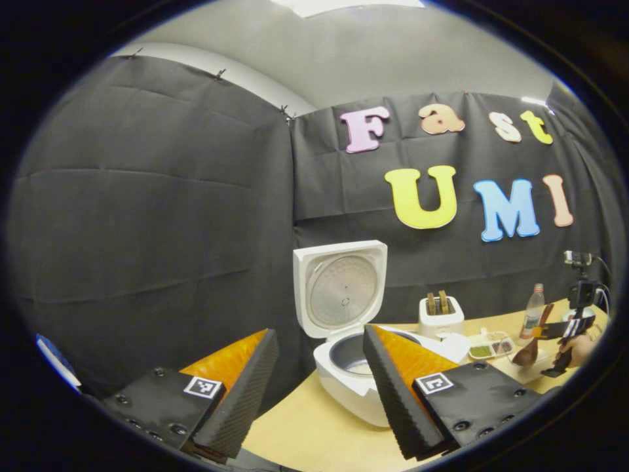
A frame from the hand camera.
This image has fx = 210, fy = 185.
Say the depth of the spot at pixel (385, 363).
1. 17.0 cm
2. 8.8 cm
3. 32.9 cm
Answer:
2
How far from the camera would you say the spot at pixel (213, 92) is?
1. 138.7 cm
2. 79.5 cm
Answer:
2
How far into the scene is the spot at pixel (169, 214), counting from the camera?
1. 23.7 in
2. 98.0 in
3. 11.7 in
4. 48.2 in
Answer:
1
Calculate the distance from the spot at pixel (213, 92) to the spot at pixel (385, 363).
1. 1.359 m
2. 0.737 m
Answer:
1
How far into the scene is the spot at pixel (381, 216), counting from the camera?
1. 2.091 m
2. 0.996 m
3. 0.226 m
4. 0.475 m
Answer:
2
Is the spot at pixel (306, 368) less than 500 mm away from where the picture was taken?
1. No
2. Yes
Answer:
1
